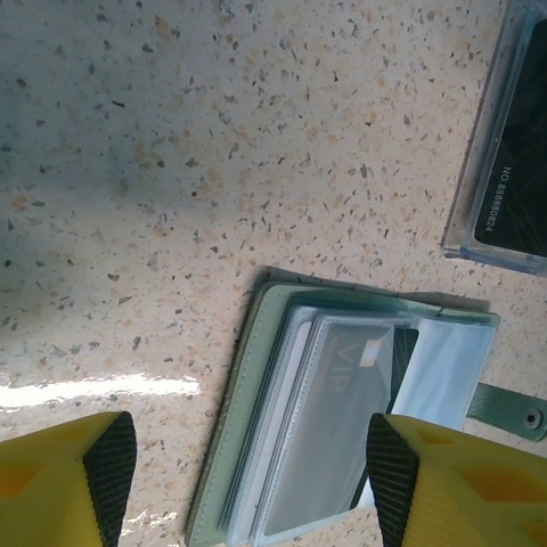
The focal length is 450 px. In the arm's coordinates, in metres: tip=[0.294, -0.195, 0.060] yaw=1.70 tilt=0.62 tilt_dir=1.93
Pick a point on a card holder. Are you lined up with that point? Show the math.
Card holder: at (256, 411)
Going straight down, the gripper lands at: (156, 341)
Offset right in the picture ≈ 0.031 m
Offset up in the picture ≈ -0.033 m
Picture right, in the arm's axes = (cos(yaw), sin(yaw)) = (cos(1.70), sin(1.70)) = (-0.129, 0.992)
Picture up, in the arm's axes = (-sin(yaw), cos(yaw)) = (-0.992, -0.129)
Move = offset right · picture right + offset up · picture up = 0.031 · (-0.129, 0.992) + (-0.033) · (-0.992, -0.129) = (0.029, 0.035) m
Goal = tip + move = (0.294, -0.195) + (0.029, 0.035) = (0.323, -0.160) m
Distance to move = √(0.029² + 0.035²) = 0.045 m
Lined up (within 0.02 m)? 0.045 ≥ 0.02, so no
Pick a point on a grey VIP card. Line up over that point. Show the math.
Grey VIP card: at (337, 434)
Going straight down, the gripper lands at: (156, 341)
Offset right in the picture ≈ 0.063 m
Offset up in the picture ≈ -0.052 m
Picture right, in the arm's axes = (cos(yaw), sin(yaw)) = (cos(1.70), sin(1.70)) = (-0.129, 0.992)
Picture up, in the arm's axes = (-sin(yaw), cos(yaw)) = (-0.992, -0.129)
Move = offset right · picture right + offset up · picture up = 0.063 · (-0.129, 0.992) + (-0.052) · (-0.992, -0.129) = (0.043, 0.069) m
Goal = tip + move = (0.294, -0.195) + (0.043, 0.069) = (0.337, -0.126) m
Distance to move = √(0.043² + 0.069²) = 0.081 m
Already lined up (within 0.02 m)? 0.081 ≥ 0.02, so no
